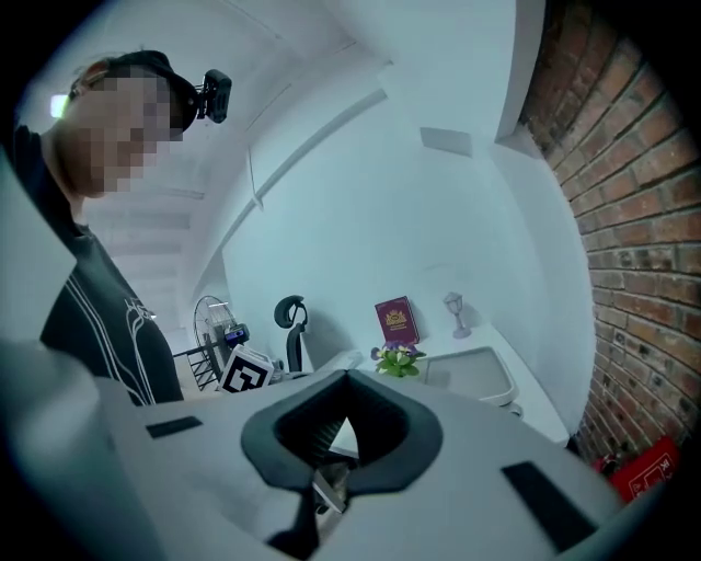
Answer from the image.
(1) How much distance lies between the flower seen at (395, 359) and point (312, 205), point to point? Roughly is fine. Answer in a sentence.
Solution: Measured point to point, the flower seen at (395, 359) and point (312, 205) are 97 cm apart.
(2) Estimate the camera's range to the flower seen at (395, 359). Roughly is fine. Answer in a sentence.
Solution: Relative to the camera, the flower seen at (395, 359) sits at a depth of 33 cm.
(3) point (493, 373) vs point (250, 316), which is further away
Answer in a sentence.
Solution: Of the pair point (493, 373) and point (250, 316), the one farther out is point (250, 316).
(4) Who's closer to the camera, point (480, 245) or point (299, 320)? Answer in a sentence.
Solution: Depth-wise, of point (480, 245) and point (299, 320), the nearer is point (480, 245).
